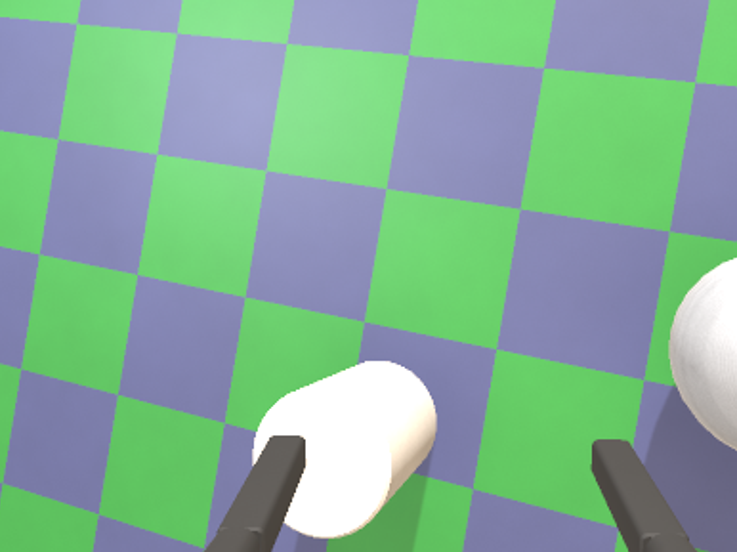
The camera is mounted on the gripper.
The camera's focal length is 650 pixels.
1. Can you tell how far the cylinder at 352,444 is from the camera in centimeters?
approximately 21.4 centimeters
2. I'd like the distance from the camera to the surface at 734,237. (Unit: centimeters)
approximately 23.0 centimeters
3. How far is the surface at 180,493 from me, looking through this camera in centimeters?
approximately 31.1 centimeters
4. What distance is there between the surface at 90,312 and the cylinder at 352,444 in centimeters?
approximately 17.4 centimeters
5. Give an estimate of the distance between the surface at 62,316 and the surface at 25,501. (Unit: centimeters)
approximately 9.3 centimeters
